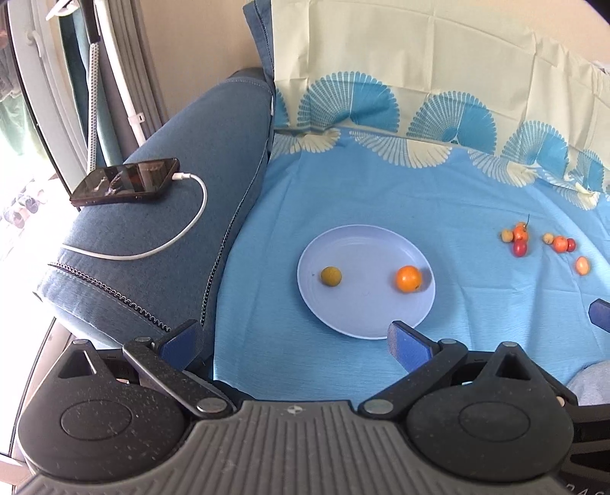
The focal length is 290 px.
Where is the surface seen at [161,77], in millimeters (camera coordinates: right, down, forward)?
(-473, -620, 764)

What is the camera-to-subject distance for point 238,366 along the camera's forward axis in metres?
0.290

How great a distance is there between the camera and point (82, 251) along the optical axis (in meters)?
0.228

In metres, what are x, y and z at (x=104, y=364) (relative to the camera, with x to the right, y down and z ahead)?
(-0.059, 0.034, 0.068)

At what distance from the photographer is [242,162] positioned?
1.509 ft

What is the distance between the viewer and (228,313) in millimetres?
324

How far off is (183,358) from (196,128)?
0.410m

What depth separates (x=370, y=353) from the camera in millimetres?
319

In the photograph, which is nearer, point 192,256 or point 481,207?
point 192,256

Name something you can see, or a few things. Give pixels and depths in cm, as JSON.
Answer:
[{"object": "backrest", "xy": [419, 57], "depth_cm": 49.7}, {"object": "yellow-green fruit", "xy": [331, 276], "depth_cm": 37.3}, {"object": "phone", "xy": [126, 182], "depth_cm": 29.2}, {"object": "pale blue plate", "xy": [366, 316], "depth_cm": 34.7}, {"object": "blue sofa armrest", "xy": [183, 213], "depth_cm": 29.5}, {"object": "orange fruit", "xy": [408, 279], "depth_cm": 35.1}]

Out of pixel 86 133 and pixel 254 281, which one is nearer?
pixel 254 281

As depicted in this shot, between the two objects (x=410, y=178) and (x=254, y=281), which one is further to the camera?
(x=410, y=178)

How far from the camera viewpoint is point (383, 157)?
1.934 ft

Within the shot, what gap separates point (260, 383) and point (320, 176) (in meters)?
0.405

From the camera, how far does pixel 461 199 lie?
50.2cm

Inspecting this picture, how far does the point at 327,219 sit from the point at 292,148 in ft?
0.805

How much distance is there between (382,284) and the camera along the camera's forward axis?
378 millimetres

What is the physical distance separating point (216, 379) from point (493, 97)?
825mm
